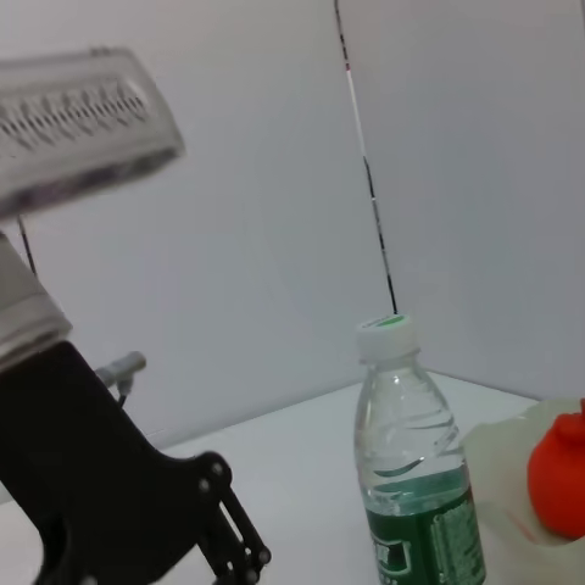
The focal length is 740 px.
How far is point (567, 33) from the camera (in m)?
0.595
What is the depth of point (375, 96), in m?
0.883
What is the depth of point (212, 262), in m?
0.867
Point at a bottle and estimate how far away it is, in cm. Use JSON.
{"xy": [412, 474], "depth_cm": 37.8}
